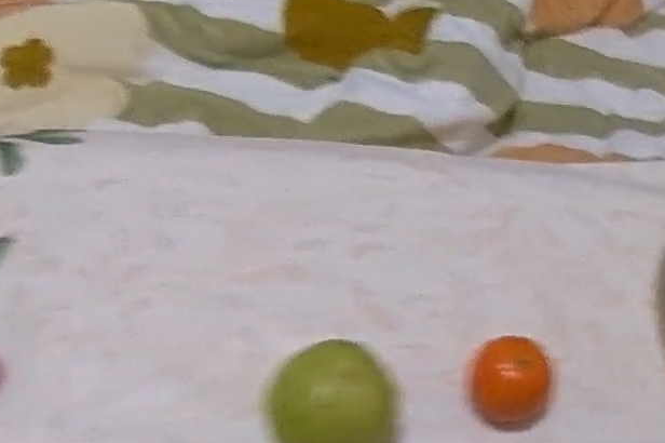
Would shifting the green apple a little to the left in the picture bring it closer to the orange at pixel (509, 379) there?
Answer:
no
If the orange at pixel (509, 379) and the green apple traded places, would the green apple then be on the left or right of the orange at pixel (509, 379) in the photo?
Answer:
right
